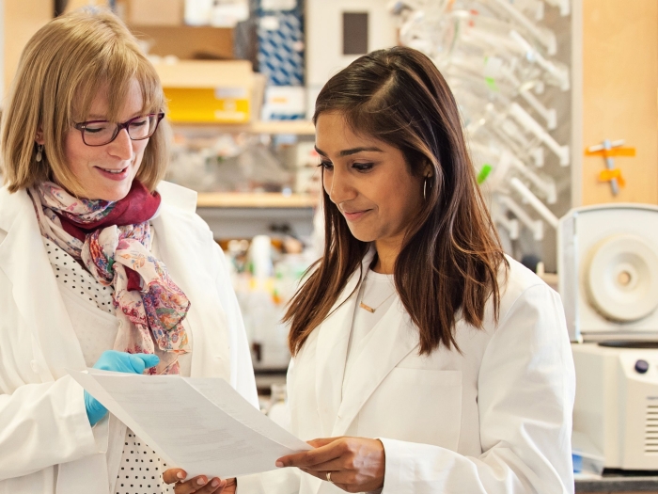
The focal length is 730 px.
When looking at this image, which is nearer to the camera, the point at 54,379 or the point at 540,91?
the point at 54,379

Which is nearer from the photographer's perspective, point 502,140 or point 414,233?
point 414,233

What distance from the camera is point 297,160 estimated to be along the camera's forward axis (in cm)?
461

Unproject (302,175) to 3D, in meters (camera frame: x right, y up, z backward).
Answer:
(-0.17, 0.45, -4.57)

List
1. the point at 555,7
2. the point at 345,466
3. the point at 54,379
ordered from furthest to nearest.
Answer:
the point at 555,7, the point at 54,379, the point at 345,466

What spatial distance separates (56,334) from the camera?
4.65ft

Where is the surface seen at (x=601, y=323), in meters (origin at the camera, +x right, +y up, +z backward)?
(0.79, -0.22, -2.14)

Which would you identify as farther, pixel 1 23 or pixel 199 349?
pixel 1 23

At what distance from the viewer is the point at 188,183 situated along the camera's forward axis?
4.55 metres

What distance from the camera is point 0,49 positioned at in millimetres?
3129

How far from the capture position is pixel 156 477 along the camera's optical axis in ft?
4.83

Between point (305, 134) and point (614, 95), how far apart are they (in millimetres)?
2597

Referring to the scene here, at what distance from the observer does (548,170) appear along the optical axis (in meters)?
2.61

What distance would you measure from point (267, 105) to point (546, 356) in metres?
3.79

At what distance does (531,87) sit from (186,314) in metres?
1.66

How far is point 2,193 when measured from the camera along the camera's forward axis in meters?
1.51

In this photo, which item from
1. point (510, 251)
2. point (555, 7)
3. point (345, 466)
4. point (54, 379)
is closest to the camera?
point (345, 466)

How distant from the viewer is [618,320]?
7.00 feet

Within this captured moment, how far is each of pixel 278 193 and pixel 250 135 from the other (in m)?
0.41

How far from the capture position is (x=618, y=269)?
2.13 m

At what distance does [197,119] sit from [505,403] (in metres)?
3.24

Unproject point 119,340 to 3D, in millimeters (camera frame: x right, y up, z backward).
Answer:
(-417, -186, -1464)

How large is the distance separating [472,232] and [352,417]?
40 cm
